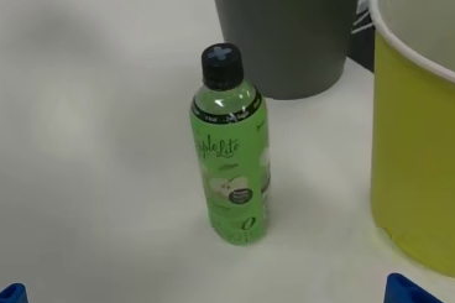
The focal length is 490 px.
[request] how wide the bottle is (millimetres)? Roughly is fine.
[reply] 61 millimetres wide.
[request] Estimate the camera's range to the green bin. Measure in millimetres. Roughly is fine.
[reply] Depth: 294 millimetres.
